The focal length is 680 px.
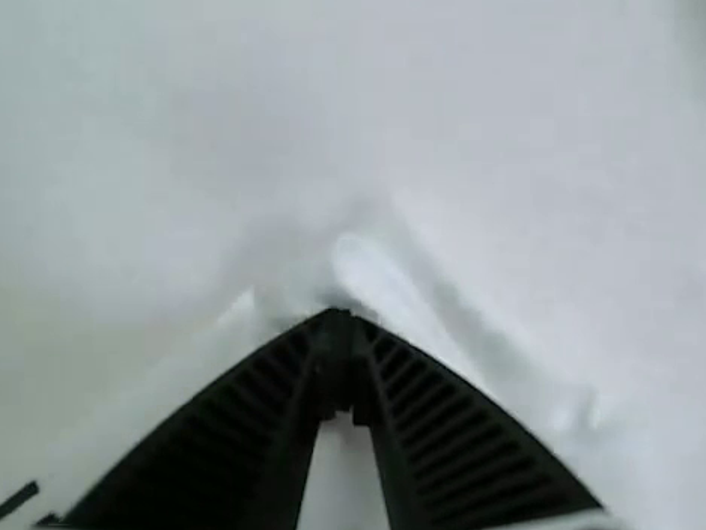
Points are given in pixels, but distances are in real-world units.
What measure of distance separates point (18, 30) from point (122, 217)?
50 mm

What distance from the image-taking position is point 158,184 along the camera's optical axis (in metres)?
0.157

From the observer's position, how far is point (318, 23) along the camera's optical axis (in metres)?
0.154

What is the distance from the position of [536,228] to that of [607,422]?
45 millimetres

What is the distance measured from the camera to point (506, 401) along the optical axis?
151mm

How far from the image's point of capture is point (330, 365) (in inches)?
4.73

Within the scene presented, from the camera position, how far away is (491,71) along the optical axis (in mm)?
150

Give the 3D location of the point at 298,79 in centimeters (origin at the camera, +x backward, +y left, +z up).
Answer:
(-15.4, 1.2, 4.2)

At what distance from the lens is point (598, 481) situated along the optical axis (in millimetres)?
149

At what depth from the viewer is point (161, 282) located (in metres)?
0.158

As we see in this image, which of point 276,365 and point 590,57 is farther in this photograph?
point 590,57

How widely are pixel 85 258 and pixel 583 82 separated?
11.9 cm

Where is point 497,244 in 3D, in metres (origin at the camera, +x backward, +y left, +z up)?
(-0.150, -0.032, 0.005)

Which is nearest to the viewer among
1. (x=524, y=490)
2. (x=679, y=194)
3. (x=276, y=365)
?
(x=524, y=490)

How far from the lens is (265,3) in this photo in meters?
0.155

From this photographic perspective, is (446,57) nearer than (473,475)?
No

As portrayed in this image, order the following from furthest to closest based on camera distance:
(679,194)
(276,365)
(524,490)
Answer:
(679,194) > (276,365) > (524,490)

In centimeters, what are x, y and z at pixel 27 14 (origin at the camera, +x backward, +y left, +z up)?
(-16.0, 7.5, 5.8)

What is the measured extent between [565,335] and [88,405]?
0.357ft

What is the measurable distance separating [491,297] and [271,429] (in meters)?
0.066

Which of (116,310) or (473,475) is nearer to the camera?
(473,475)

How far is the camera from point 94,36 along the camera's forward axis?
0.158 metres
